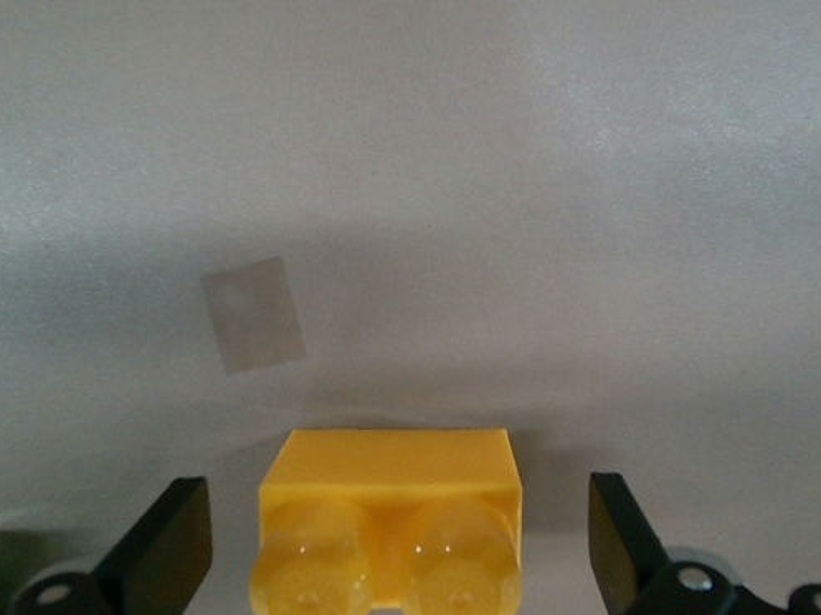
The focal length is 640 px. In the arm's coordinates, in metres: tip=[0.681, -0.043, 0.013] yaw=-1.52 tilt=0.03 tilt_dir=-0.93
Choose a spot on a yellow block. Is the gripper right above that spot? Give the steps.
Yellow block: pixel (390, 526)
Spot straight below the gripper: (402, 487)
Offset right in the image ≈ -0.002 m
Offset up in the image ≈ -0.004 m
Image right, in the arm's axes = (cos(yaw), sin(yaw)) = (cos(-1.52), sin(-1.52)) = (0.051, -0.999)
Image up, in the arm's axes = (-sin(yaw), cos(yaw)) = (0.999, 0.051)
Move = offset right * image right + offset up * image up = -0.002 * (0.051, -0.999) + (-0.004) * (0.999, 0.051) = (-0.004, 0.002) m
New position = tip + move = (0.681, -0.043) + (-0.004, 0.002) = (0.677, -0.041) m
Distance to move = sqrt((-0.004)^2 + 0.002^2) = 0.004 m
Lined up (within 0.02 m)? 0.004 < 0.02, so yes
